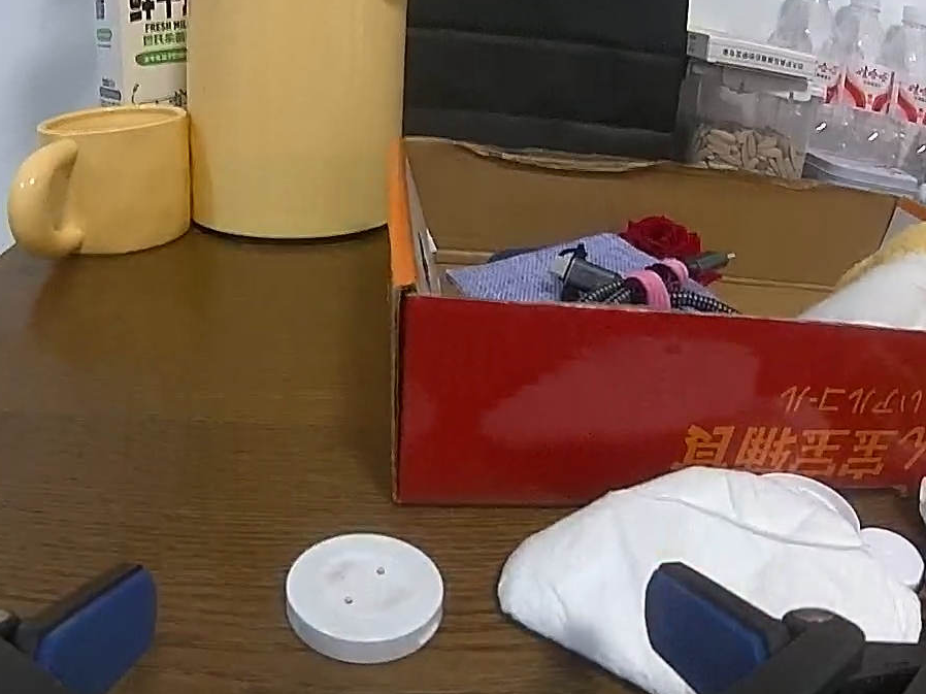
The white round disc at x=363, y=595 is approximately 4.0 centimetres in width.
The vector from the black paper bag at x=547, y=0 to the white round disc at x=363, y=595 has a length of 49.2 centimetres.
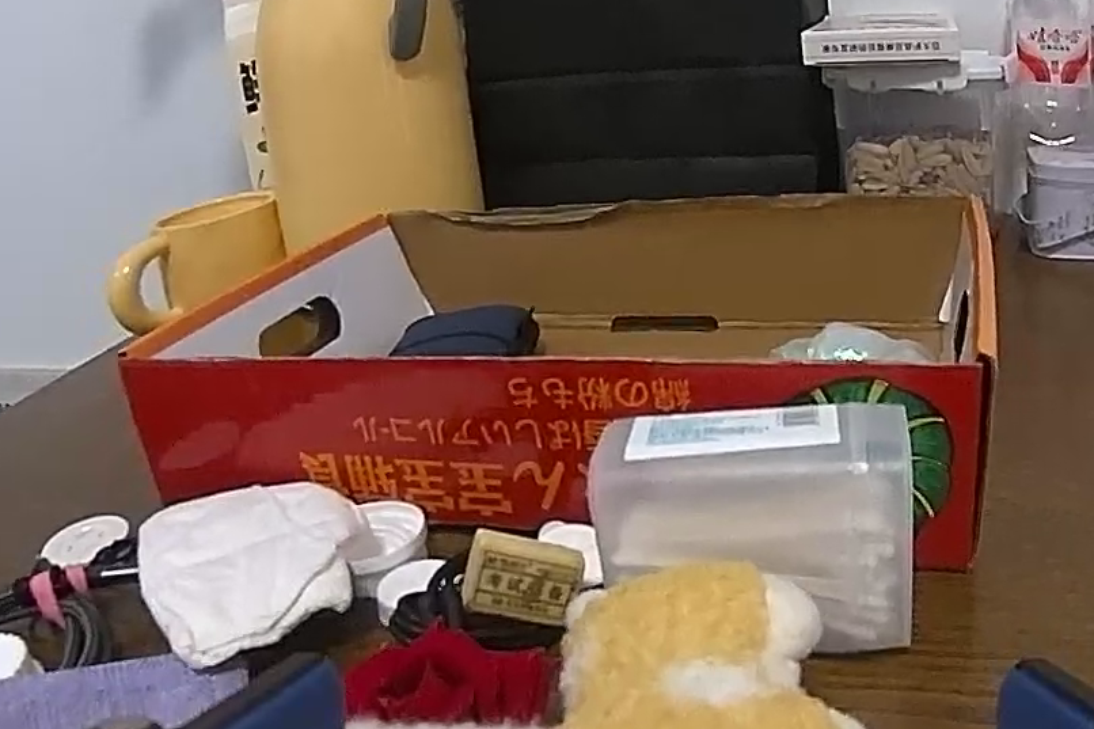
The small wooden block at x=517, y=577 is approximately 3.3 centimetres in width.
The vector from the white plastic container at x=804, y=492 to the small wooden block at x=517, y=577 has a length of 8.4 centimetres.
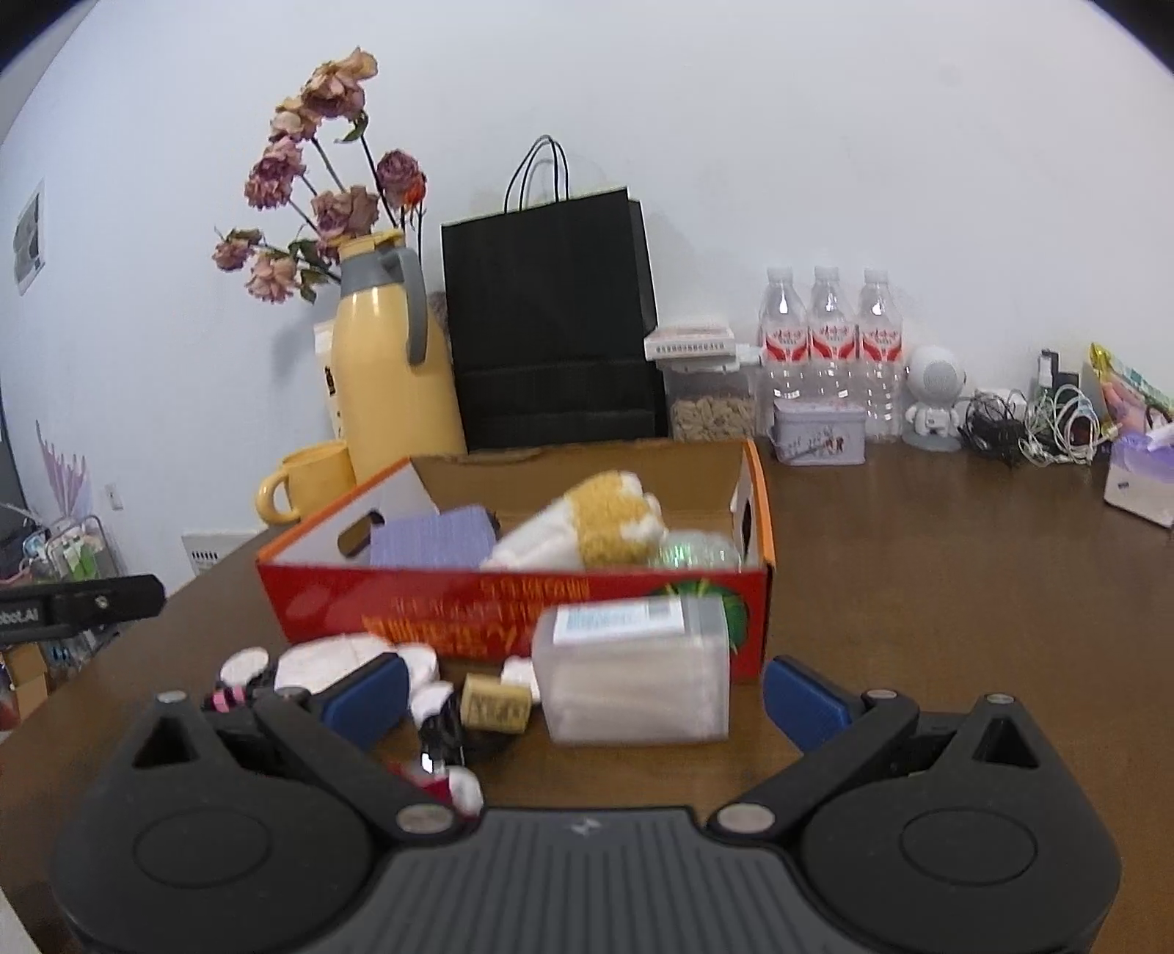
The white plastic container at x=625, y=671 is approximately 8.3 centimetres in width.
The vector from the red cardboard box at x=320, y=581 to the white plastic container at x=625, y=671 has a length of 20.3 centimetres.
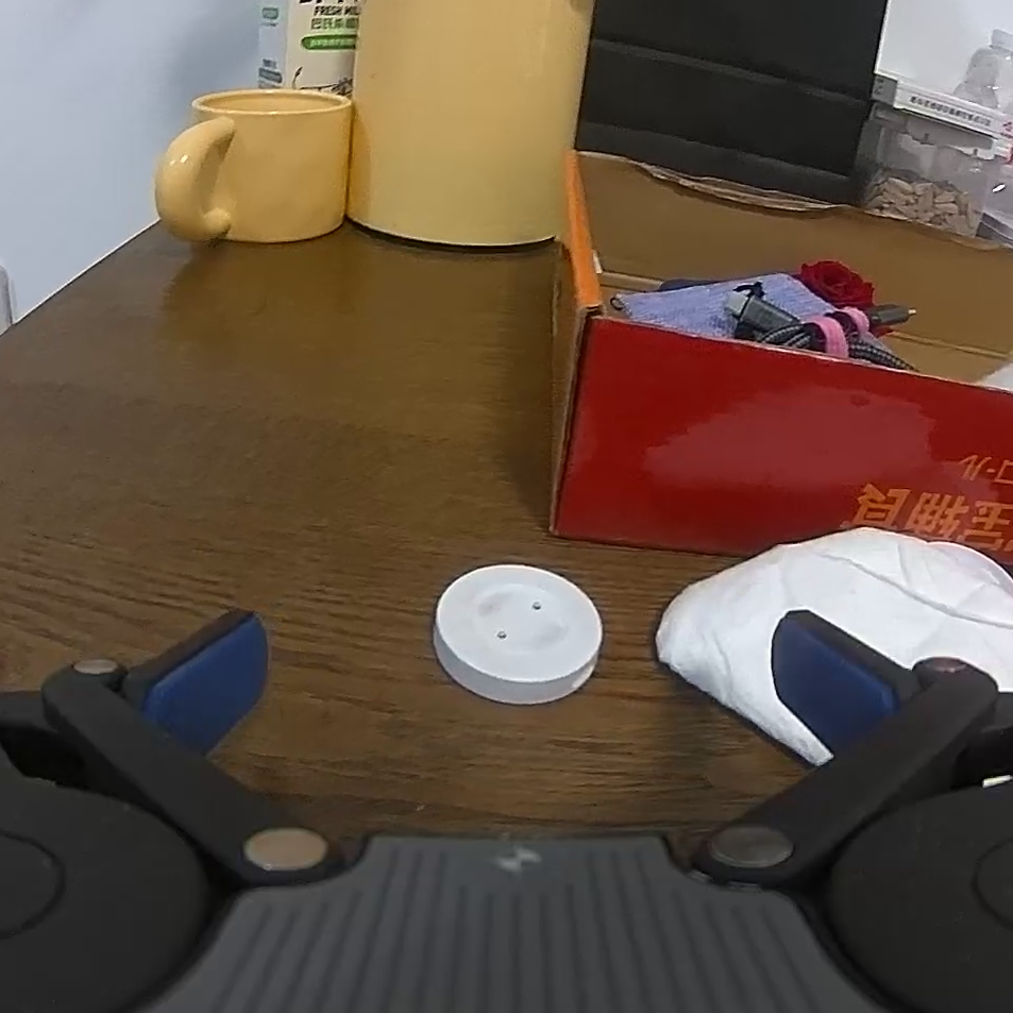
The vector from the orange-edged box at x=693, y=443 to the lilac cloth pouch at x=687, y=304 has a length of 12.4 centimetres.
